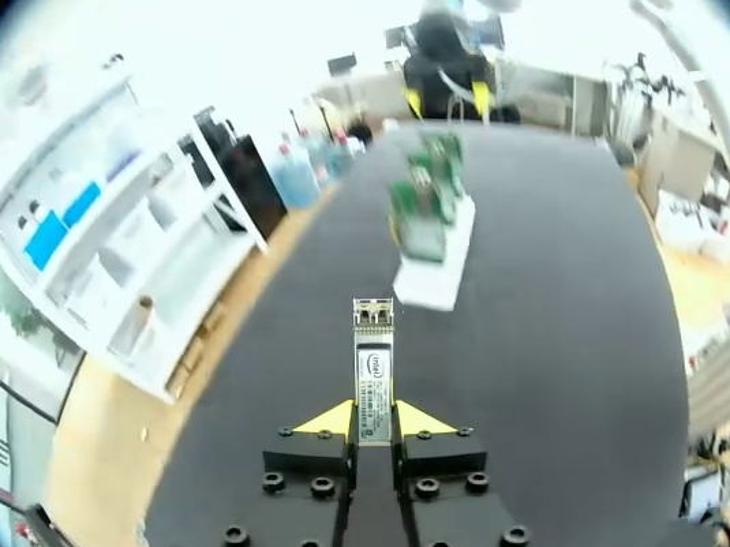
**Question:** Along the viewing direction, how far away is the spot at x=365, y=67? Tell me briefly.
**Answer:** The spot at x=365, y=67 has a depth from the camera of 236.2 cm.

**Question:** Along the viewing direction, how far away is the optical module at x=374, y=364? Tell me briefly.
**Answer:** The optical module at x=374, y=364 has a depth from the camera of 10.3 cm.

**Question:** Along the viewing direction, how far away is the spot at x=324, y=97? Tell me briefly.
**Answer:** The spot at x=324, y=97 has a depth from the camera of 287.5 cm.

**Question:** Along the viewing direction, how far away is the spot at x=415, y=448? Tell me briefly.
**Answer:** The spot at x=415, y=448 has a depth from the camera of 7.0 cm.

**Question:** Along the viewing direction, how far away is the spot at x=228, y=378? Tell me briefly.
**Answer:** The spot at x=228, y=378 has a depth from the camera of 36.0 cm.

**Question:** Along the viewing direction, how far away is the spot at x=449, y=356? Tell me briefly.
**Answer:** The spot at x=449, y=356 has a depth from the camera of 31.1 cm.

